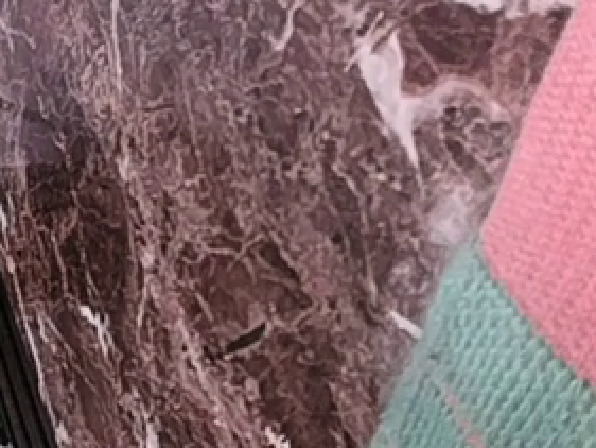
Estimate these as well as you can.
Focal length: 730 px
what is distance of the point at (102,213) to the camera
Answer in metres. Around 0.195 metres.
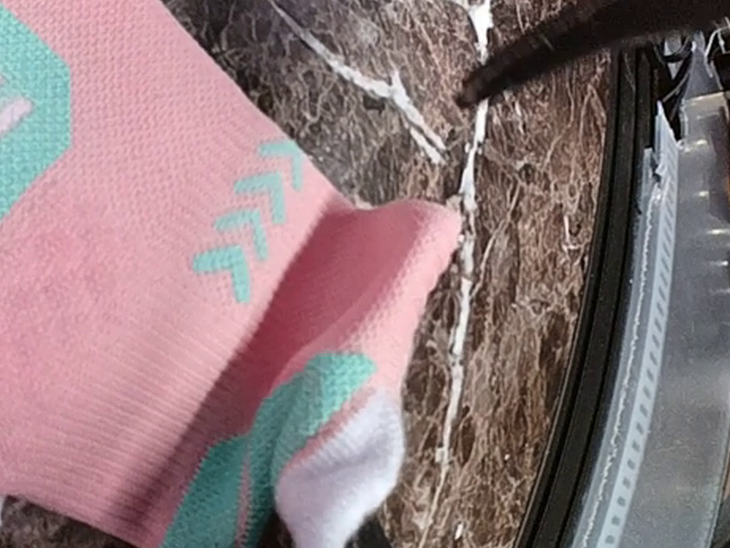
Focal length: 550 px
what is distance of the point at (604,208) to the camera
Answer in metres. Around 0.260 metres.
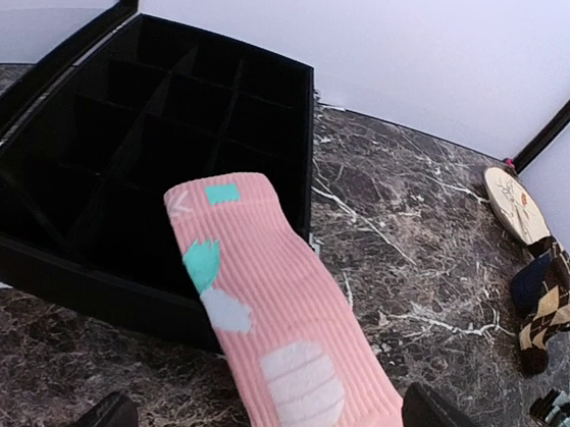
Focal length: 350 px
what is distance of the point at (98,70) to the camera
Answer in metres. Around 0.309 metres.
